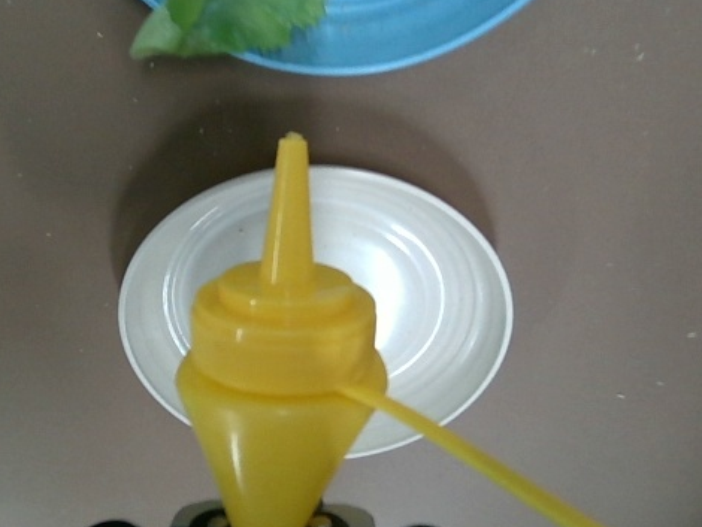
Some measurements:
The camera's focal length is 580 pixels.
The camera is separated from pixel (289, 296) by 0.113 meters.
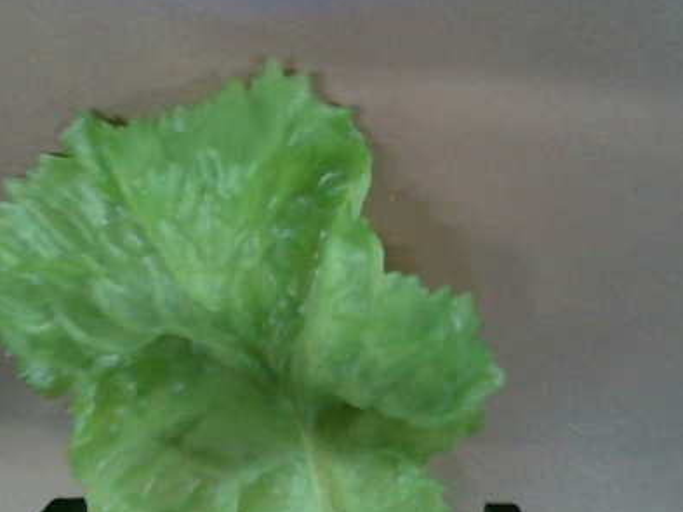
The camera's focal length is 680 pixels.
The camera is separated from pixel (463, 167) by 0.150 meters.
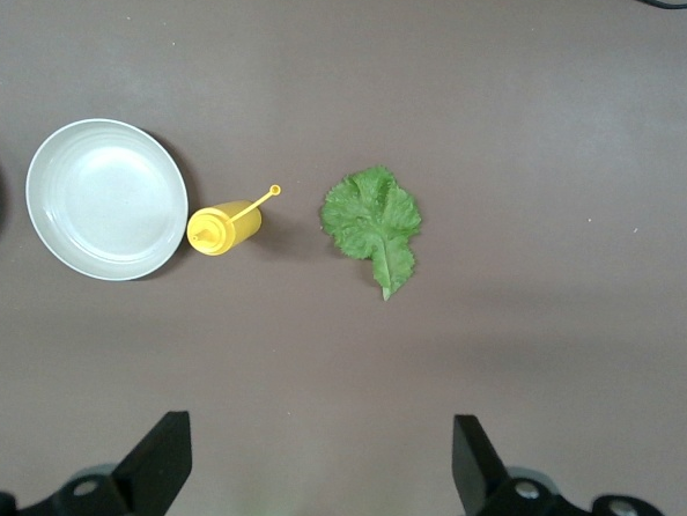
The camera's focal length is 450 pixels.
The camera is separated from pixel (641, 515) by 0.091 meters.
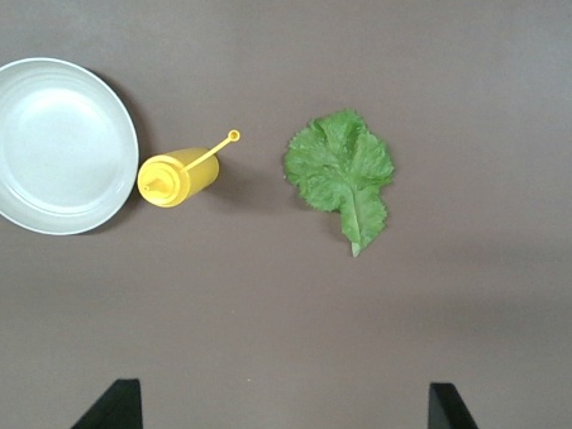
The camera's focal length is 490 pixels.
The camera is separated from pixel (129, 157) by 0.577 meters.
